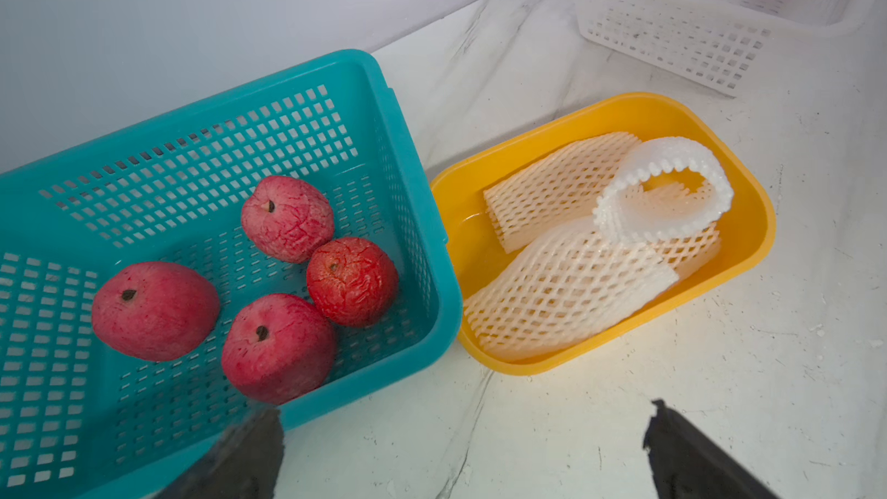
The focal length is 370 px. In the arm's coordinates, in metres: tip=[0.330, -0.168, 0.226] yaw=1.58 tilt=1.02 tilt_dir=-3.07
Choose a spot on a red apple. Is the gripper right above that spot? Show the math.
Red apple: at (155, 306)
Spot straight below the gripper: (503, 450)
Error right in the image: about -0.251 m
Error up in the image: about 0.088 m
Image right, in the arm's axes = (cos(yaw), sin(yaw)) = (cos(1.58), sin(1.58)) = (-0.009, 1.000)
Image up, in the arm's axes = (-sin(yaw), cos(yaw)) = (-1.000, -0.009)
Move = error right * image right + error up * image up = -0.251 * (-0.009, 1.000) + 0.088 * (-1.000, -0.009) = (-0.086, -0.252) m
Target = tip + move = (0.330, -0.168) + (-0.086, -0.252) = (0.244, -0.420) m
Length of the move = sqrt((-0.086)^2 + (-0.252)^2) = 0.266 m
Lined up (within 0.02 m)? 0.266 >= 0.02, so no
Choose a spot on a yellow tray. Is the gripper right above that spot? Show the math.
Yellow tray: at (645, 114)
Spot straight below the gripper: (503, 450)
Error right in the image: about 0.140 m
Error up in the image: about 0.237 m
Image right, in the arm's axes = (cos(yaw), sin(yaw)) = (cos(1.58), sin(1.58)) = (-0.009, 1.000)
Image up, in the arm's axes = (-sin(yaw), cos(yaw)) = (-1.000, -0.009)
Move = error right * image right + error up * image up = 0.140 * (-0.009, 1.000) + 0.237 * (-1.000, -0.009) = (-0.238, 0.138) m
Target = tip + move = (0.330, -0.168) + (-0.238, 0.138) = (0.092, -0.030) m
Length of the move = sqrt((-0.238)^2 + 0.138^2) = 0.275 m
Lined up (within 0.02 m)? 0.275 >= 0.02, so no
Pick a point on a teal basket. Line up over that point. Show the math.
Teal basket: at (82, 425)
Spot straight below the gripper: (503, 450)
Error right in the image: about -0.334 m
Error up in the image: about 0.019 m
Image right, in the arm's axes = (cos(yaw), sin(yaw)) = (cos(1.58), sin(1.58)) = (-0.009, 1.000)
Image up, in the arm's axes = (-sin(yaw), cos(yaw)) = (-1.000, -0.009)
Move = error right * image right + error up * image up = -0.334 * (-0.009, 1.000) + 0.019 * (-1.000, -0.009) = (-0.016, -0.334) m
Target = tip + move = (0.330, -0.168) + (-0.016, -0.334) = (0.314, -0.502) m
Length of the move = sqrt((-0.016)^2 + (-0.334)^2) = 0.334 m
Lined up already (within 0.02 m)? 0.334 >= 0.02, so no
